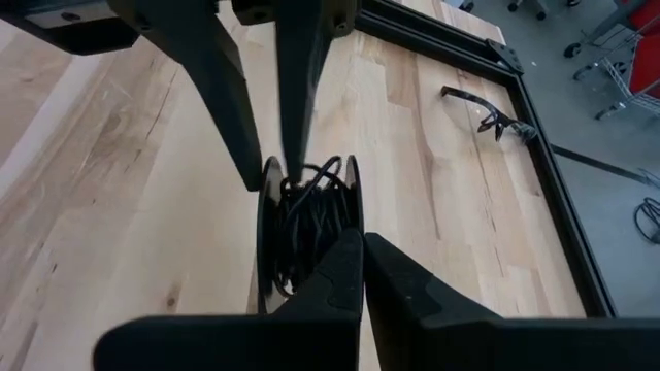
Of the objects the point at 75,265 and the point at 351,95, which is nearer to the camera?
the point at 75,265

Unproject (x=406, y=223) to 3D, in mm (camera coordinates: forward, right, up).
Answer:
(327, 74, -35)

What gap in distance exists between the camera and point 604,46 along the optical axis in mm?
2734

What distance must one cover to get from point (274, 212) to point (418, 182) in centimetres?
25.8

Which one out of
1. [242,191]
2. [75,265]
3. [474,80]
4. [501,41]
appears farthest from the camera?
[501,41]

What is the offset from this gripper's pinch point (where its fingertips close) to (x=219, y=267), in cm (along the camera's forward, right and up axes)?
(13.5, -9.3, -4.0)

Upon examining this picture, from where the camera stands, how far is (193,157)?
0.916 ft

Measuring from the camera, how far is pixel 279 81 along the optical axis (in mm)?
110

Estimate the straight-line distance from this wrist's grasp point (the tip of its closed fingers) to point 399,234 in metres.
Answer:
0.217

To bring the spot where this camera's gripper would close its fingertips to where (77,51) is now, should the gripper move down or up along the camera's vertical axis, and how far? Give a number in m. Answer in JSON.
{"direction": "up", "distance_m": 0.080}

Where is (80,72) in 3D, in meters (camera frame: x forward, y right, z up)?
(0.279, -0.212, 0.097)

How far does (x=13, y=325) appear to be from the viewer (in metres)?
0.189

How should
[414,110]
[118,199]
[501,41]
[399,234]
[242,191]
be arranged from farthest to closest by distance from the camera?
[501,41], [414,110], [399,234], [242,191], [118,199]

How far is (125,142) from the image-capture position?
0.264 m

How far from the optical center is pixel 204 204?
0.263 metres

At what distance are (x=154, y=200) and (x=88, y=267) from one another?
0.060 meters

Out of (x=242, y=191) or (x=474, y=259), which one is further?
(x=474, y=259)

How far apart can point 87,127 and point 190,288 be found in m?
0.152

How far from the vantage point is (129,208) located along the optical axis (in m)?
0.241

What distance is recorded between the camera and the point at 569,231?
0.392 m

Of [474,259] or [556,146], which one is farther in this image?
[556,146]

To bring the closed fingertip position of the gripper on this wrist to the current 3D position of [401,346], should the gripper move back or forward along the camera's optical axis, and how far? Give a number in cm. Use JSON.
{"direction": "back", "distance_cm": 4.2}

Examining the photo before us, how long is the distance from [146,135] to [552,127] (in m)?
2.380

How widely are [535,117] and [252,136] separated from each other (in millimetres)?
497

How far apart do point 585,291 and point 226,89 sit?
426mm

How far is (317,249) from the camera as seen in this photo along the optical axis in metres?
0.119

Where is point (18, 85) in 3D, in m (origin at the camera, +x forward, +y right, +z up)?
(0.255, -0.241, 0.079)
